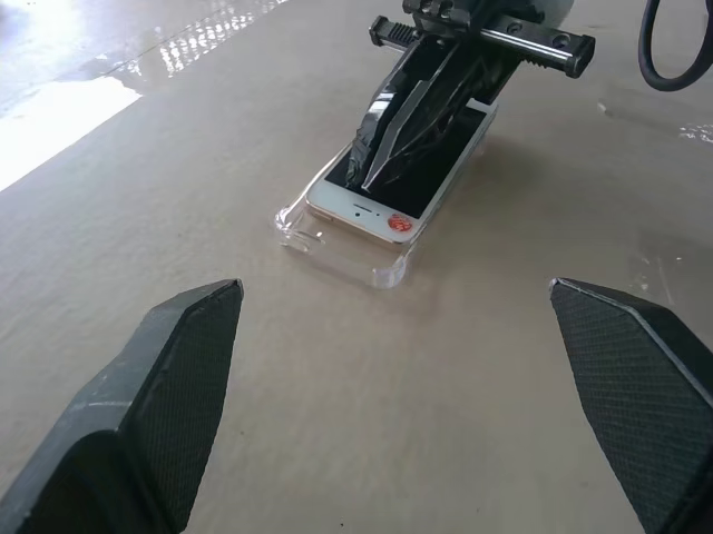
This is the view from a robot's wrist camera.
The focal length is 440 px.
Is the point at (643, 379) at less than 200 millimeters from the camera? Yes.
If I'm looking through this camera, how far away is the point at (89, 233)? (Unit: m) 0.189
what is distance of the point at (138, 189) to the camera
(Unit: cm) 20.8
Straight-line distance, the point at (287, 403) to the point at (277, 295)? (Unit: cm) 4.5
